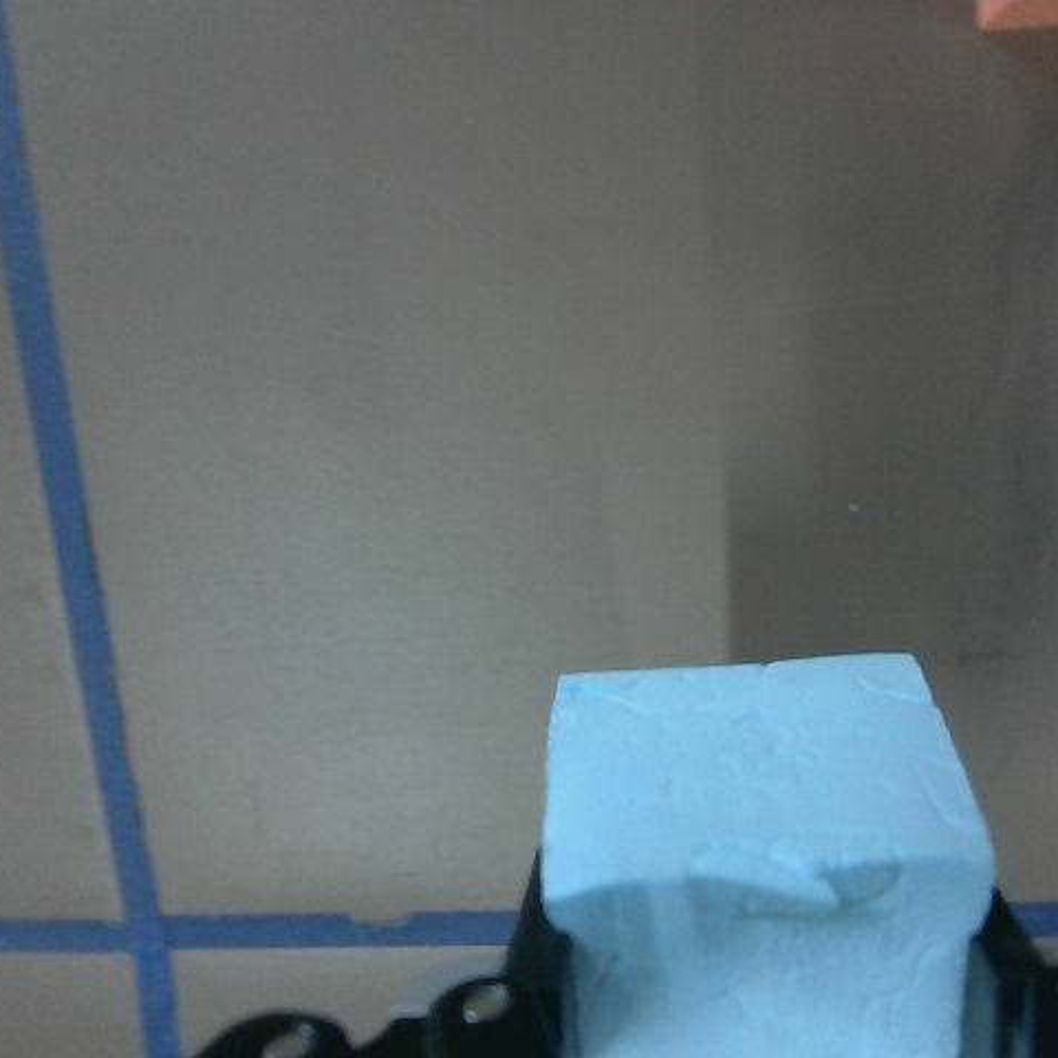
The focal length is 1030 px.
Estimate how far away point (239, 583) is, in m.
0.240
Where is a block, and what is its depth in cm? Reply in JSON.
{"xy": [768, 869], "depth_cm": 13.1}
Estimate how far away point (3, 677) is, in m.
0.248
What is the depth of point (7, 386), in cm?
23.2
